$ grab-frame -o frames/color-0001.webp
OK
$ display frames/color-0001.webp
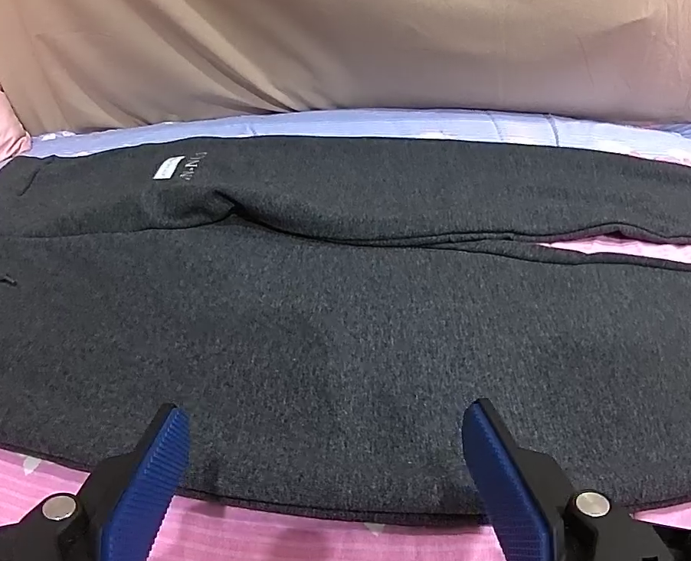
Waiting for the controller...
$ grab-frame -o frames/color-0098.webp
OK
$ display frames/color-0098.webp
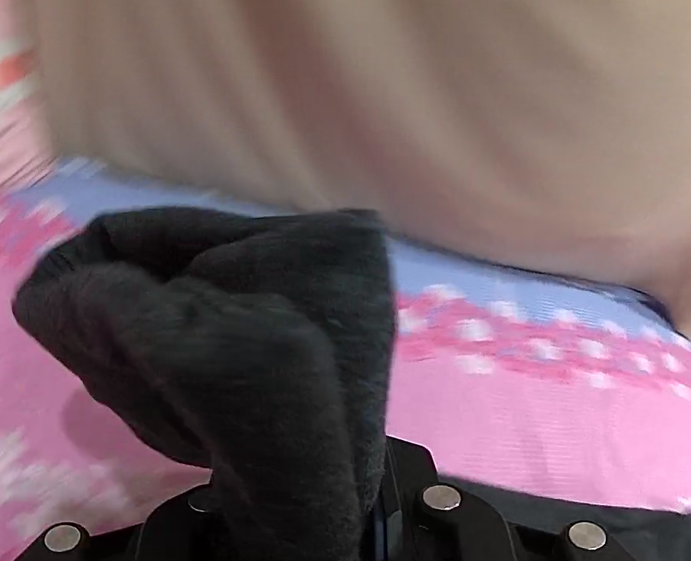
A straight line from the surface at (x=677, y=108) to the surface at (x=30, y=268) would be 71.4 cm long.
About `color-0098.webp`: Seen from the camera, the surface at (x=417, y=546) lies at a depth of 7.2 cm.
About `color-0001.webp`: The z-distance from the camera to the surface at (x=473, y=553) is 13.8 cm.
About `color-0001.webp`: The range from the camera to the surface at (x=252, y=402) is 18.8 cm.
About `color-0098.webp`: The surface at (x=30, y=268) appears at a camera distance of 39.6 cm.
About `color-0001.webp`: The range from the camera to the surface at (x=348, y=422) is 18.1 cm.
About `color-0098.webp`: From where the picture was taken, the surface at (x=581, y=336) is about 57.5 cm away.
